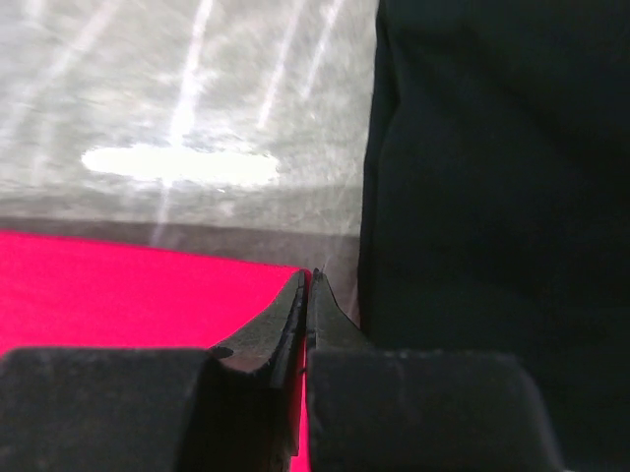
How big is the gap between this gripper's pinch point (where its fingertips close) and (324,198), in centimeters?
6.5

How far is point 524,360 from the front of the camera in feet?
0.60

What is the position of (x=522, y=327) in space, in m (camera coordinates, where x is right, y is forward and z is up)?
(0.094, 0.181, -0.044)

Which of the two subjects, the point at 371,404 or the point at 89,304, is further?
the point at 89,304

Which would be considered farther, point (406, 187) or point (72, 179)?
point (72, 179)

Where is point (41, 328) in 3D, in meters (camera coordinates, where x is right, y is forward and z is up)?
(-0.146, 0.199, -0.049)

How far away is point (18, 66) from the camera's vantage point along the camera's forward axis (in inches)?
8.19

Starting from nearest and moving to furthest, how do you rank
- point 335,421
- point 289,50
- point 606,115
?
1. point 335,421
2. point 606,115
3. point 289,50

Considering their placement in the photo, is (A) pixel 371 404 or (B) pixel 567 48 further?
(B) pixel 567 48

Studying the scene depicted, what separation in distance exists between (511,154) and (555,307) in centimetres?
7.3

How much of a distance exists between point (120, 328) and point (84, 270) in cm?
3.7

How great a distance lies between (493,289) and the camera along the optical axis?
0.18 meters

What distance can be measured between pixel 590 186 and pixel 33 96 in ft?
0.92

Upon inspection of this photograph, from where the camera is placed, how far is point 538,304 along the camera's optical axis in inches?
6.97

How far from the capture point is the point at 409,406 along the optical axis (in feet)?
0.10

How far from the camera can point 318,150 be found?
0.20 meters

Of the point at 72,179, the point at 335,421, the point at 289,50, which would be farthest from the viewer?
the point at 72,179

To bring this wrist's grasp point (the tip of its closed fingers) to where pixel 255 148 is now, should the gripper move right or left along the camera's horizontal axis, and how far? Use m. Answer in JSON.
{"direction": "left", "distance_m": 0.030}

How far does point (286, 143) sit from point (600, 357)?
179 mm

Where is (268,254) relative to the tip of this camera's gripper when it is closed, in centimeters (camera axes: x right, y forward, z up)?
(-2.5, 6.3, 0.7)

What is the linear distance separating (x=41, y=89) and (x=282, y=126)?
0.444 feet

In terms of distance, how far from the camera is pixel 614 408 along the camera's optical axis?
0.578 ft

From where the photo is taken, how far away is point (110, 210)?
21.8 centimetres

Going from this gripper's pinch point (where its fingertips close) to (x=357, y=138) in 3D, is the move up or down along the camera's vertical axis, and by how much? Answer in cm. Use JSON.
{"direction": "up", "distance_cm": 6.7}

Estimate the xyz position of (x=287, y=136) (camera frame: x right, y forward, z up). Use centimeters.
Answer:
(-1.8, 19.9, 5.0)

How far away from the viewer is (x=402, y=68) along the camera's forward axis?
0.556ft

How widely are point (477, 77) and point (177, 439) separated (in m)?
0.18
